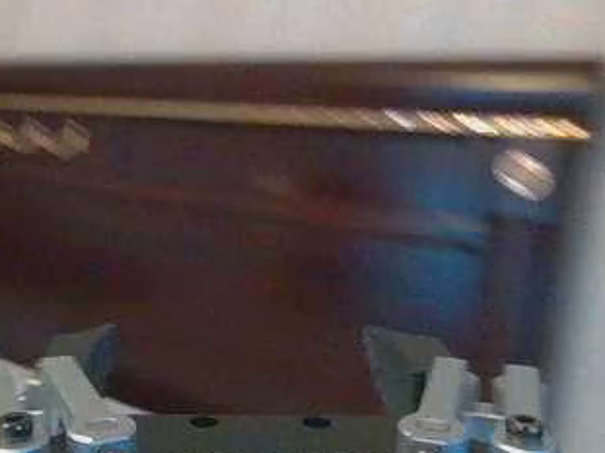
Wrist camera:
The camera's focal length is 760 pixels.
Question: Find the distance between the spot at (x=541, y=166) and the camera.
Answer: Roughly 905 mm from the viewpoint.

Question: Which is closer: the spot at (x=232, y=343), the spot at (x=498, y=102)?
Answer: Going with the spot at (x=498, y=102).

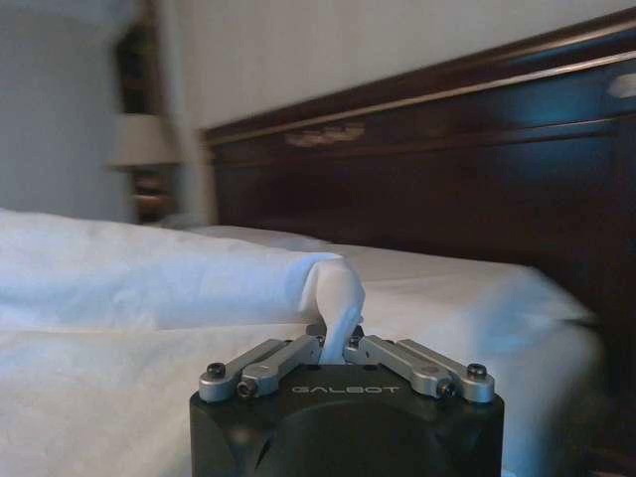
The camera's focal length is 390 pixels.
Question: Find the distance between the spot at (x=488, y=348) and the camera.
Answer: Roughly 644 mm from the viewpoint.

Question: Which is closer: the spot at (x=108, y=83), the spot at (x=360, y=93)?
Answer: Going with the spot at (x=360, y=93).

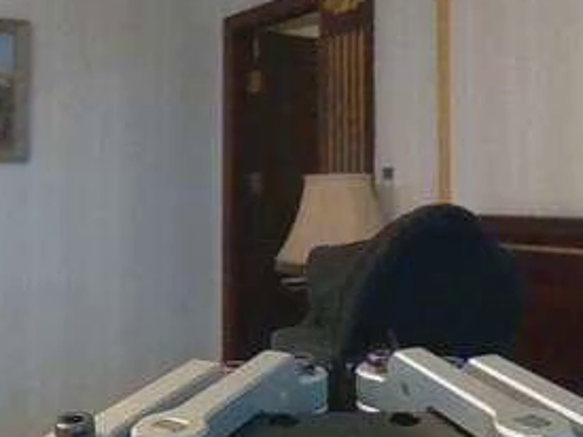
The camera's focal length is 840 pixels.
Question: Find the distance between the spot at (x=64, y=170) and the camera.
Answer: Roughly 3646 mm from the viewpoint.

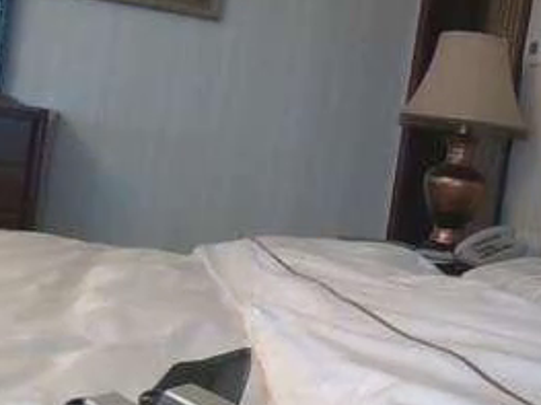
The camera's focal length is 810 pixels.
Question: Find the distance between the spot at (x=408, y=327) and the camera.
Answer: Roughly 849 mm from the viewpoint.

